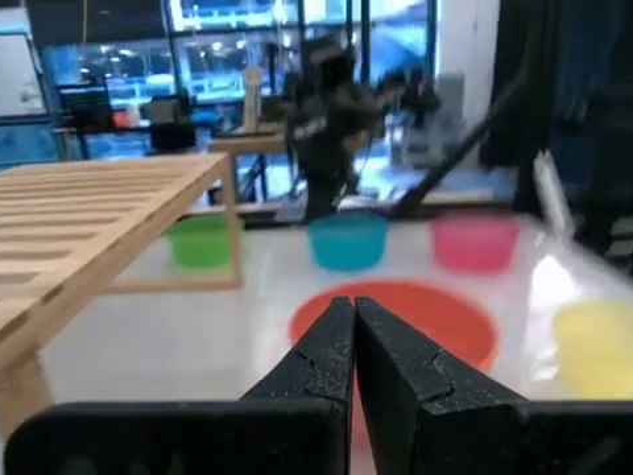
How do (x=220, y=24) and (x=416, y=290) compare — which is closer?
(x=416, y=290)

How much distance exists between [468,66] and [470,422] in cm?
385.5

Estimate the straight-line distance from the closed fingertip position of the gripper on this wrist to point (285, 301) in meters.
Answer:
0.421

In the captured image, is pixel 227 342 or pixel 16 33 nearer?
pixel 227 342

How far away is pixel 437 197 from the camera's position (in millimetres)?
861

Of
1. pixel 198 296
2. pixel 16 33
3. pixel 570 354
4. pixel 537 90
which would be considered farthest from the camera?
pixel 16 33

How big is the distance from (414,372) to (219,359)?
0.380 metres

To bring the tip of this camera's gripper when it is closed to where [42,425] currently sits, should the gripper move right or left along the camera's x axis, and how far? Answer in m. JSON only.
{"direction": "left", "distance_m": 0.032}

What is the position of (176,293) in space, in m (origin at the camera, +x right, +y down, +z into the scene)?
(-0.185, 0.074, 0.559)

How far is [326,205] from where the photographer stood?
0.731m

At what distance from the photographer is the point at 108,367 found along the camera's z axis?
413mm

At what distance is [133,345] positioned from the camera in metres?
0.449

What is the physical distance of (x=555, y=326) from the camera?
397mm

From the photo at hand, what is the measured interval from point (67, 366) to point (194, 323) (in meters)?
0.130

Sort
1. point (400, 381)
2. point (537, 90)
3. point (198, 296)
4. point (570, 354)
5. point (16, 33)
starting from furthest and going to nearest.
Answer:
point (16, 33)
point (537, 90)
point (198, 296)
point (570, 354)
point (400, 381)

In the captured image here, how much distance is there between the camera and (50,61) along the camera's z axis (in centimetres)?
302.7

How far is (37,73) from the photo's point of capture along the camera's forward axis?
3.022 meters

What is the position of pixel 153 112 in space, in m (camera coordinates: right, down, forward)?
(-1.134, -0.867, 2.955)

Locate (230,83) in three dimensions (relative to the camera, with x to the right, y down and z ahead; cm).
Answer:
(-64.3, -114.2, 317.0)

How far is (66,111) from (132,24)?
2.579ft

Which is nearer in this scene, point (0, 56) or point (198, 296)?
point (198, 296)

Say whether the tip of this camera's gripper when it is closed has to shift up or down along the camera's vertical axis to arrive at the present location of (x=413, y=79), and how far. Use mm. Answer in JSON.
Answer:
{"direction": "up", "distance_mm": 234}

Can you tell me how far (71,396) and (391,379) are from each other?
39.9cm

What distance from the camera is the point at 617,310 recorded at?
41.4 centimetres

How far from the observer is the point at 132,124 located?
309.8 centimetres

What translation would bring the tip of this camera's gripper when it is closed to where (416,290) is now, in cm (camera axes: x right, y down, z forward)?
(7.8, 2.7, 26.3)

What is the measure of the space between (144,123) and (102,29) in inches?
28.66
